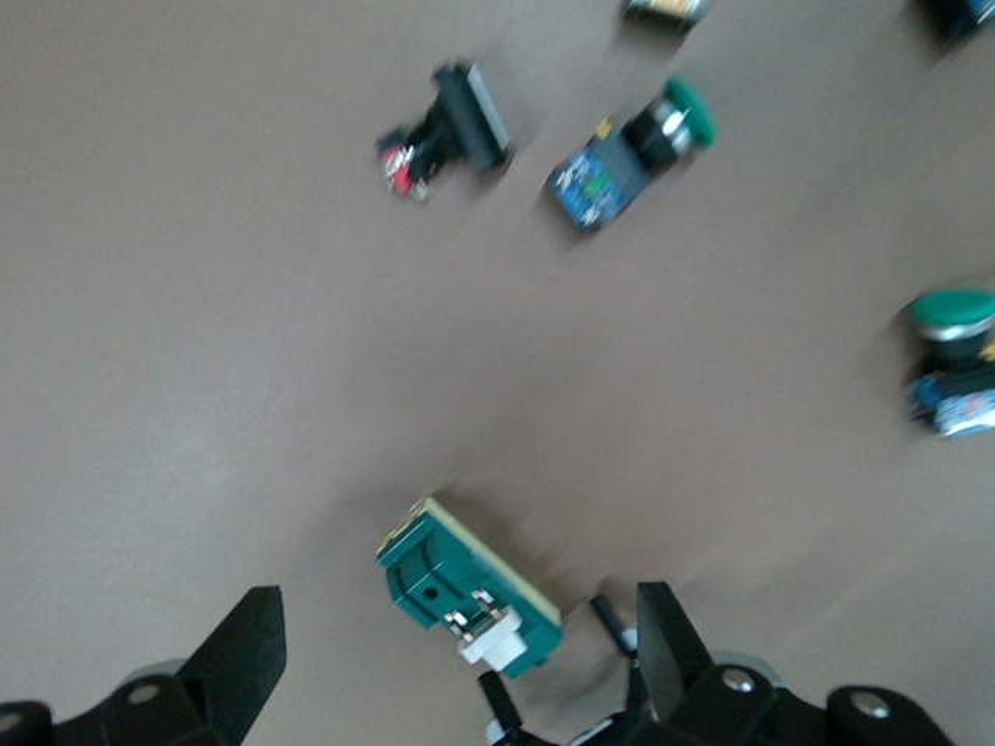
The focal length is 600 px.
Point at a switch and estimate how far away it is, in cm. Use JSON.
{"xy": [467, 588], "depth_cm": 33.7}
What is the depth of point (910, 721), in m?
0.091
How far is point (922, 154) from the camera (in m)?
0.311
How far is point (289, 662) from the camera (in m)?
0.405
